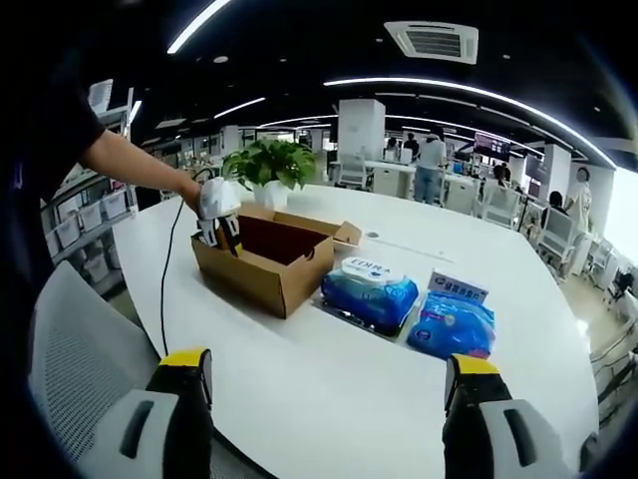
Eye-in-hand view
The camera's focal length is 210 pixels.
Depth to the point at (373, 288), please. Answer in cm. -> 30.6 centimeters from the camera.
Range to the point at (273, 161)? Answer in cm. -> The point at (273, 161) sits about 71.6 centimeters away.
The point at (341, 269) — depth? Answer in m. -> 0.347 meters.
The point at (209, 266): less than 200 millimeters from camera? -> no
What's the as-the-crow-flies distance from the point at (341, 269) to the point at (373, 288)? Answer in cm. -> approx 6.7 centimeters
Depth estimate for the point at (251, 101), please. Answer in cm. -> The depth is 399.2 centimeters.
